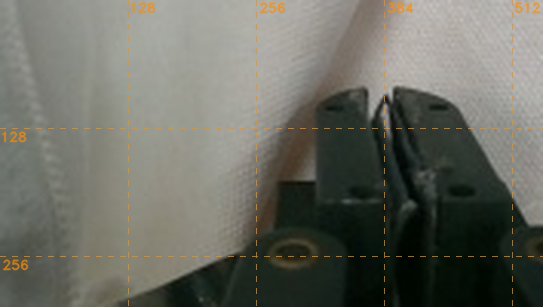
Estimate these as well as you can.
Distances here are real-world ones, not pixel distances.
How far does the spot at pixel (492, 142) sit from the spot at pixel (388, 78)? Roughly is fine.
20 mm.
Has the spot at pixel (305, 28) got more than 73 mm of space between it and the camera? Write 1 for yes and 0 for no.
1
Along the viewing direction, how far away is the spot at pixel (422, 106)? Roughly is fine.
92 mm.
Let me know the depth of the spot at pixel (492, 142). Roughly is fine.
95 mm.
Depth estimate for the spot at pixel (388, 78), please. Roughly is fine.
105 mm.
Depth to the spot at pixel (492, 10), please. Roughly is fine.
93 mm.
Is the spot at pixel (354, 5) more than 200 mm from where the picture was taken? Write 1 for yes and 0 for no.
0
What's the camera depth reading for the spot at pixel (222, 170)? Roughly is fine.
100 mm.
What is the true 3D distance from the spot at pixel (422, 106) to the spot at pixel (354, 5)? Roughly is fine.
18 mm.
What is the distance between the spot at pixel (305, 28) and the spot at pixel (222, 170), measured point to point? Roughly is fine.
24 mm.
